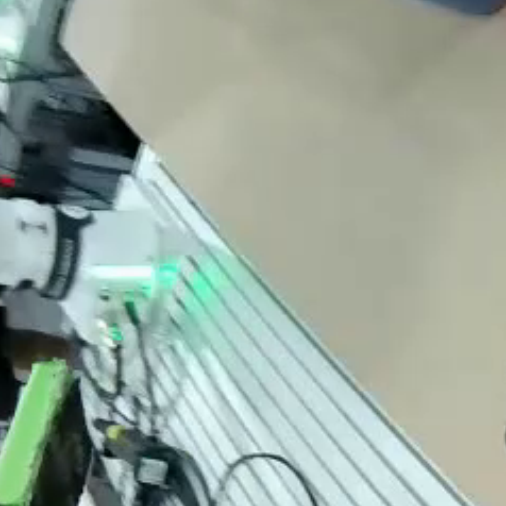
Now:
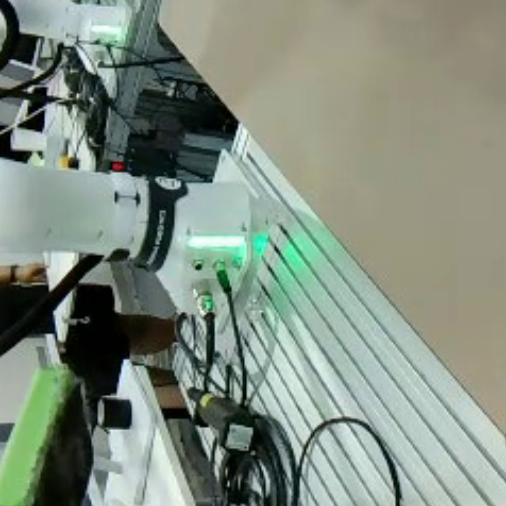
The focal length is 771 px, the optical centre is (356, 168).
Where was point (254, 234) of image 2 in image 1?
[161, 265]
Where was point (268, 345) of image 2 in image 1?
[178, 377]
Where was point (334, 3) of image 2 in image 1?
[263, 45]
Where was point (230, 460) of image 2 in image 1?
[142, 493]
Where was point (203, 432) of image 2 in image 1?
[109, 464]
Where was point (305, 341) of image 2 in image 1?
[217, 374]
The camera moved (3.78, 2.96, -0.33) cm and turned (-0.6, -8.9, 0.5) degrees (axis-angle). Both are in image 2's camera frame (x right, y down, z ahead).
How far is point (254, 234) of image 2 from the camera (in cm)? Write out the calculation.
In image 1: (161, 265)
Lens distortion: too large to triangulate
Depth ≈ 107.3 cm
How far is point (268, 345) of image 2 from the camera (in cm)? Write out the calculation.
In image 1: (178, 377)
Lens distortion: too large to triangulate
Depth ≈ 100.1 cm
